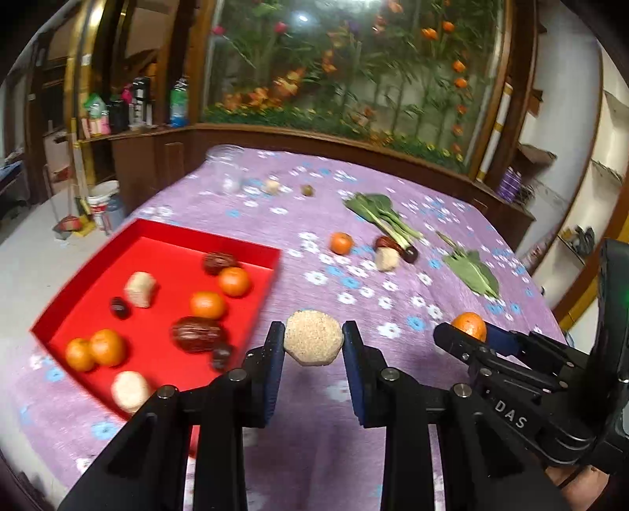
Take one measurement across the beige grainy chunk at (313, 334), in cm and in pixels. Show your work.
Real size ≈ 2.7 cm
Edges: (313, 310), (313, 365)
Apparent size = 365 − 310 = 55 px
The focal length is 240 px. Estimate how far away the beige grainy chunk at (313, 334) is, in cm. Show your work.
Depth = focal length × real size / apparent size = 240 × 2.7 / 55 = 11.8 cm
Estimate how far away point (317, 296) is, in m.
0.281
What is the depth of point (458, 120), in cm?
111.7
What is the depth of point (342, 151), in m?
1.244
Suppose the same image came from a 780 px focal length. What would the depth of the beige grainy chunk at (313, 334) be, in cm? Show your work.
Depth = focal length × real size / apparent size = 780 × 2.7 / 55 = 38.3 cm
